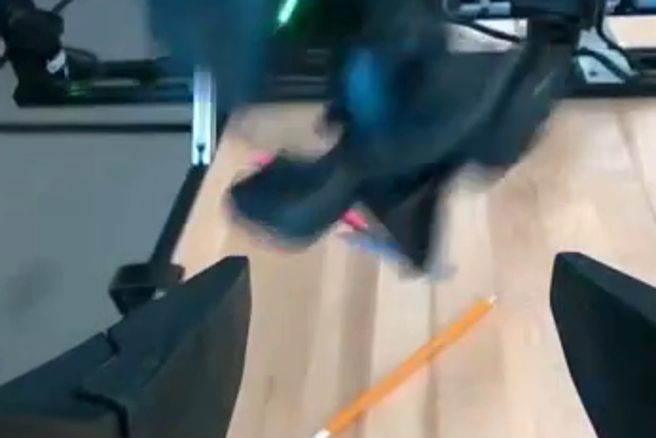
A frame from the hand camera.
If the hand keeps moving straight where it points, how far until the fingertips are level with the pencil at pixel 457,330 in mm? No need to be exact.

290

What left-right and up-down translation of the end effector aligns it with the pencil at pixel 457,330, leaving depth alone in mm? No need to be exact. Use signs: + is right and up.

76, -213

